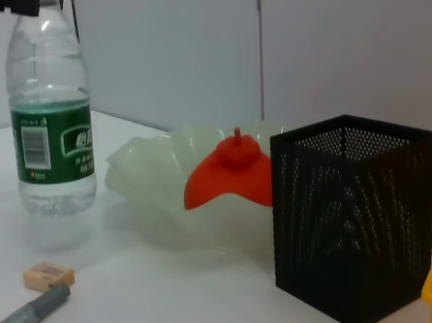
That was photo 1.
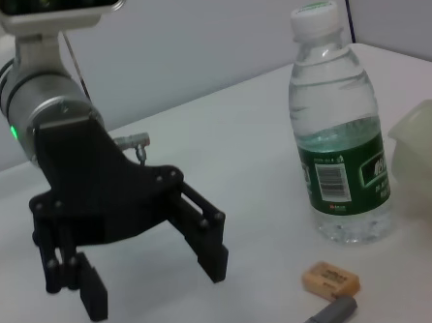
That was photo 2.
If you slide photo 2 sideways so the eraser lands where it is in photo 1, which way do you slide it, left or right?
left

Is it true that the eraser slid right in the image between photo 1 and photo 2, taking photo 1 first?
yes

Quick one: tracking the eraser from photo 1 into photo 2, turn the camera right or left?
right

